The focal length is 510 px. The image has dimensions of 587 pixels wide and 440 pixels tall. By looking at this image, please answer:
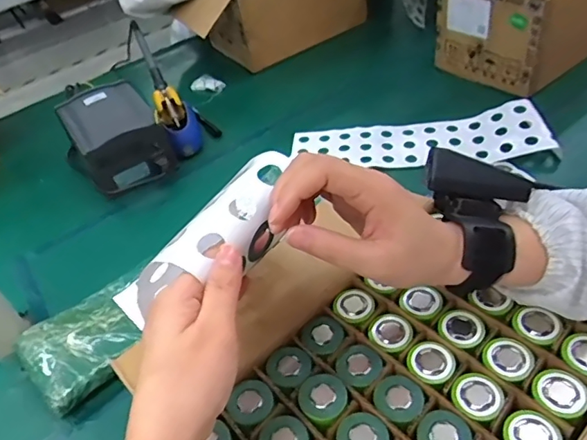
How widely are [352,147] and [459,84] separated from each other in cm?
30.1

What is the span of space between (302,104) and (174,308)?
87.6cm

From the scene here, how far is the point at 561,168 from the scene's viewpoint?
28.72 inches

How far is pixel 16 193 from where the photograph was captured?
84.4cm

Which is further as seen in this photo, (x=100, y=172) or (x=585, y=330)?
(x=100, y=172)

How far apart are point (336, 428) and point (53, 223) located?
23.89 inches

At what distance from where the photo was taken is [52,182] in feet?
2.789

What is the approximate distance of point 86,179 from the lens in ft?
2.722

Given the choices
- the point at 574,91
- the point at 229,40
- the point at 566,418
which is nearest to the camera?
the point at 566,418

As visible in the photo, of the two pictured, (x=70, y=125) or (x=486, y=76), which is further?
(x=486, y=76)

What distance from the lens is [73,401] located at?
528 mm

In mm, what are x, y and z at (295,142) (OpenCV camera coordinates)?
(3, -128, 840)

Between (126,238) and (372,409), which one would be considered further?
(126,238)

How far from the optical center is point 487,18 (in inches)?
32.89

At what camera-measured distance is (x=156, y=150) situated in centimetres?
78.2

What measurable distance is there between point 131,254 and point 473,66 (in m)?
0.673

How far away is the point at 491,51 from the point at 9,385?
2.837 ft

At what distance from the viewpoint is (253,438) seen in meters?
0.334

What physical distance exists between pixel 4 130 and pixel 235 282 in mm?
894

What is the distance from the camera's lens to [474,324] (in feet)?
1.217

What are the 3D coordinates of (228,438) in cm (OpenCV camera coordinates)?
(-4.3, 14.7, 33.8)

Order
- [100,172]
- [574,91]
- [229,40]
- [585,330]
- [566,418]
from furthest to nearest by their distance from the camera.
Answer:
1. [229,40]
2. [574,91]
3. [100,172]
4. [585,330]
5. [566,418]

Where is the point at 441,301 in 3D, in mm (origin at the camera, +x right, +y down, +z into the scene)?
(113, 62, 387)
